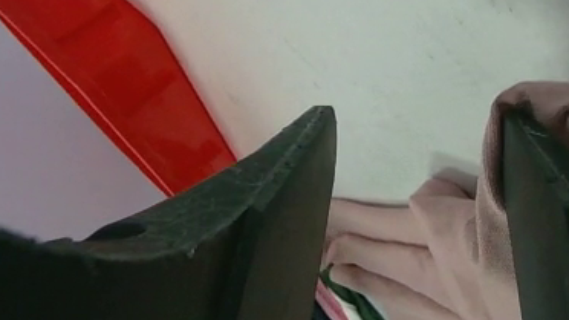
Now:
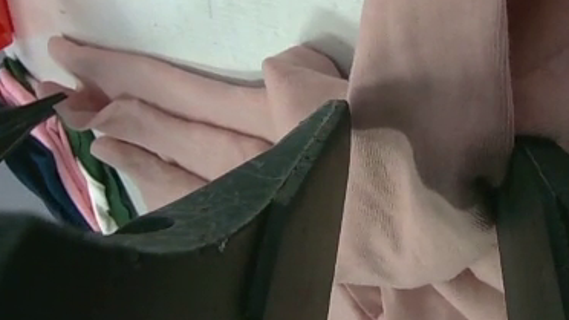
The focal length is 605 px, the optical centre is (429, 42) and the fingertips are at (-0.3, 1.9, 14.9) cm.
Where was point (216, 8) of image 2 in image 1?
[371, 157]
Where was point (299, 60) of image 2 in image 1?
[432, 191]
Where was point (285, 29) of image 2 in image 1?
[419, 167]
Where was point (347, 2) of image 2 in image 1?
[461, 144]
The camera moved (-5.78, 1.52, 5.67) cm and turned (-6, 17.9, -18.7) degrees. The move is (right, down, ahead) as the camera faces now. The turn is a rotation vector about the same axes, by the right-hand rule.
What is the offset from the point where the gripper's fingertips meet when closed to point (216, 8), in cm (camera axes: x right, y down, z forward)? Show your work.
Same point in image 1: (371, 157)
Lens distortion: small
Corrected for the turn = (371, 157) rotated by (6, -17.9, 18.7) degrees = (146, 42)
Disparity in x = 146 - 216 = -70 px
Pixels from centre = 146 - 429 = -283 px
Depth = (focal length · move right - pixels from centre · move ahead) / disparity = (605 · (-5.78) - (-283) · 5.67) / (-70) = (-3496.9 - (-1604.61)) / (-70) = -1892.29 / (-70) = 27.0 cm
Right of the camera = (x - centre x) · depth / focal length = (216 - 429) · 27.0 / 605 = -9.5 cm
Down from the camera = (y - centre y) · depth / focal length = (8 - 42) · 27.0 / 605 = -1.5 cm
From the fingertips = (right, down, depth) - fingertips = (-9.5, -1.5, 27.0) - (-0.3, 1.9, 14.9) = (-9.2, -3.4, 12.1) cm
Between the fingers? no
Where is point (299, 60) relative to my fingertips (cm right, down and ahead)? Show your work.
Same point in image 1: (432, 191)
Lens distortion: small
Corrected for the turn = (432, 191) rotated by (6, -17.9, 18.7) degrees = (201, 94)
Disparity in x = 201 - 299 = -98 px
Pixels from centre = 201 - 429 = -228 px
Depth = (focal length · move right - pixels from centre · move ahead) / disparity = (605 · (-5.78) - (-228) · 5.67) / (-98) = (-3496.9 - (-1292.76)) / (-98) = -2204.14 / (-98) = 22.5 cm
Right of the camera = (x - centre x) · depth / focal length = (299 - 429) · 22.5 / 605 = -4.8 cm
Down from the camera = (y - centre y) · depth / focal length = (60 - 42) · 22.5 / 605 = 0.7 cm
From the fingertips = (right, down, depth) - fingertips = (-4.8, 0.7, 22.5) - (-0.3, 1.9, 14.9) = (-4.5, -1.2, 7.6) cm
Between the fingers? no
